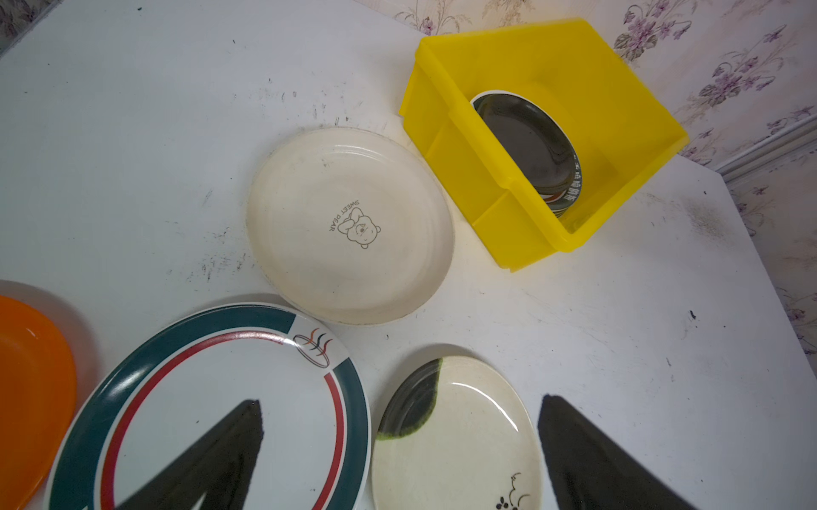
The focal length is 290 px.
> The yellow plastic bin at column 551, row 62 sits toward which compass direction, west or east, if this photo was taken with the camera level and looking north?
east
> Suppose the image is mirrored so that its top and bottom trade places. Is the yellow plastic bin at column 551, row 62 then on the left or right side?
right
